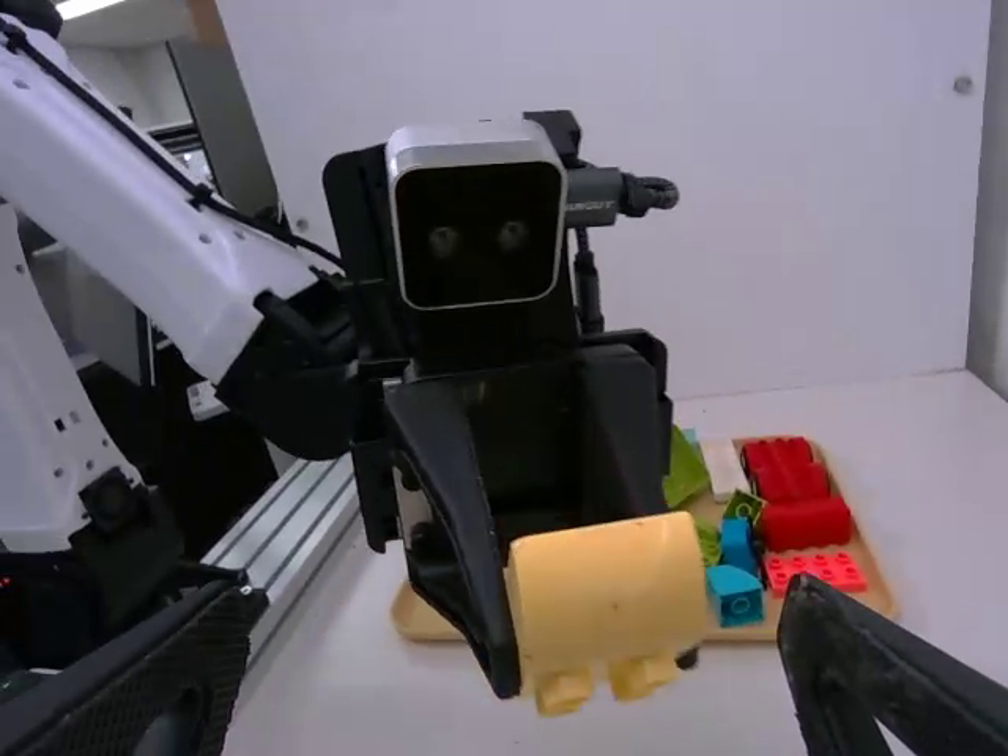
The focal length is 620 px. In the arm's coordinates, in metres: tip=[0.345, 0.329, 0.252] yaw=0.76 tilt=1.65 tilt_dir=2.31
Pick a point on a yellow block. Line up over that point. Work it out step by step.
Yellow block: at (613, 596)
Spot straight below the gripper: (516, 636)
Gap right in the picture ≈ 0.016 m
Gap up in the picture ≈ 0.005 m
Picture right, in the arm's axes = (cos(yaw), sin(yaw)) = (cos(0.76), sin(0.76)) = (0.725, 0.689)
Picture up, in the arm's axes = (-sin(yaw), cos(yaw)) = (-0.689, 0.725)
Move = gap right * picture right + gap up * picture up = 0.016 * (0.725, 0.689) + 0.005 * (-0.689, 0.725) = (0.008, 0.015) m
Goal = tip + move = (0.345, 0.329) + (0.008, 0.015) = (0.353, 0.344) m
Length of the move = sqrt(0.008^2 + 0.015^2) = 0.017 m
Lined up before moving (within 0.02 m)? 0.017 < 0.02, so yes
